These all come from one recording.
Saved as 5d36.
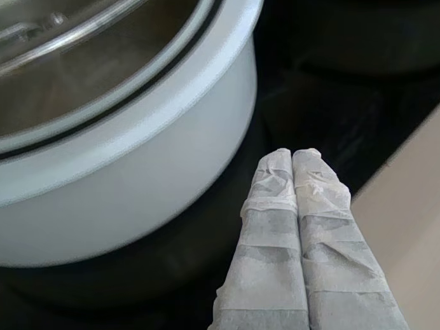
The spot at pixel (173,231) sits 31.3 cm from the camera.
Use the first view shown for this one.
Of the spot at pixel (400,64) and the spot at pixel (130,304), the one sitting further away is the spot at pixel (400,64).
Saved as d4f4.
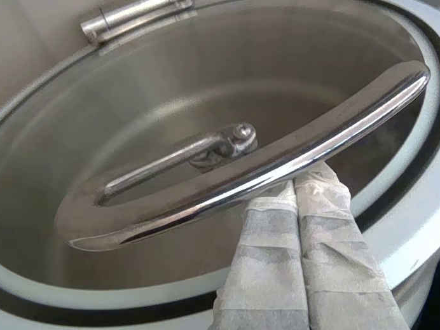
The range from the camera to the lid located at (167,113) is 40.0 cm.
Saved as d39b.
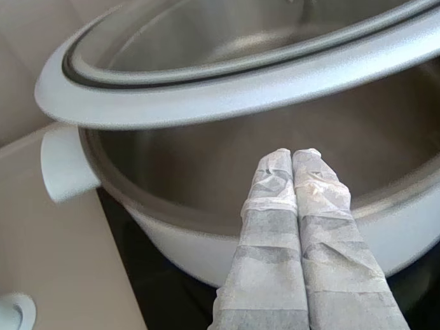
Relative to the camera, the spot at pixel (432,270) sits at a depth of 29.1 cm.
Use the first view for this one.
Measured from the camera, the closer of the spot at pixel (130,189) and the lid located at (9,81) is the spot at pixel (130,189).
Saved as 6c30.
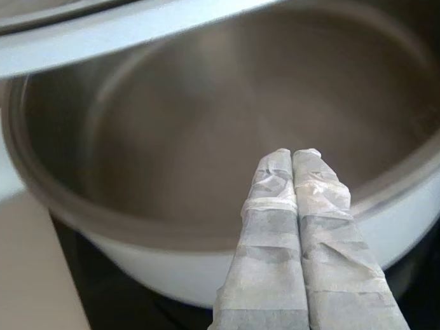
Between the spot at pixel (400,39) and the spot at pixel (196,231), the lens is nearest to the spot at pixel (196,231).
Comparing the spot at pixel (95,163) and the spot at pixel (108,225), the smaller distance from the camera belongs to the spot at pixel (108,225).
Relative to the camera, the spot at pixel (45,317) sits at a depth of 30.0 cm.
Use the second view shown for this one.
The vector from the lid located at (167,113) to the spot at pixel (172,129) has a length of 1.8 cm.
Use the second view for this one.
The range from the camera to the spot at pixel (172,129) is 39.3 cm.
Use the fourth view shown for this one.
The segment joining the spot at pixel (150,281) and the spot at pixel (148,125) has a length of 16.4 cm.
